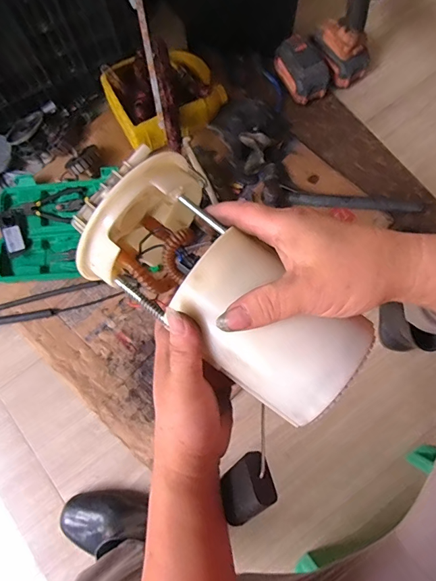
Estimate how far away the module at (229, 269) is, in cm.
31.6
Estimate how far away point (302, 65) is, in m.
0.864
